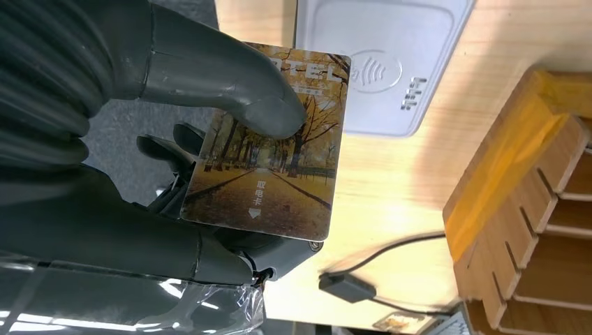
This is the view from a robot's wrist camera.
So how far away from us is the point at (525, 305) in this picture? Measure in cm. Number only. 22.3
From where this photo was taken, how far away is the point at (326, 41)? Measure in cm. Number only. 20.5
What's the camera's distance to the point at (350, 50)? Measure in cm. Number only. 20.8
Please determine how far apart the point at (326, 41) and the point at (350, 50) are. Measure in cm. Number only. 1.8
